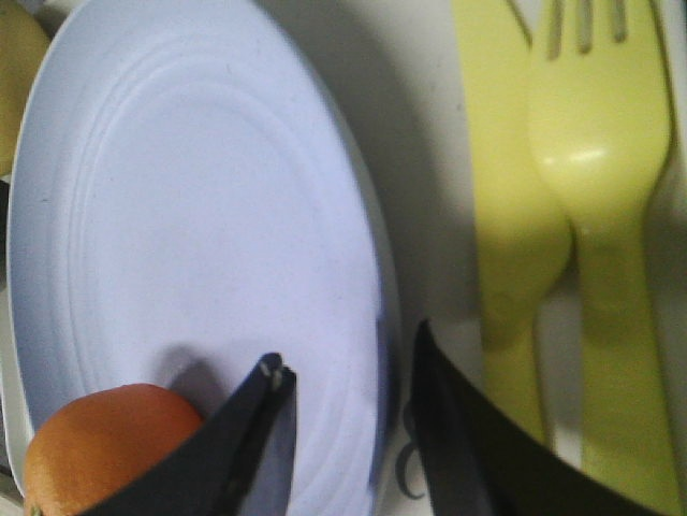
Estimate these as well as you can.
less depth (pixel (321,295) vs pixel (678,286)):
pixel (678,286)
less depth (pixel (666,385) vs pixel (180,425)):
pixel (666,385)
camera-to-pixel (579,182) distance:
4.3in
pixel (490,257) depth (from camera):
4.9in
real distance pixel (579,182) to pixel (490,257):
1.0in
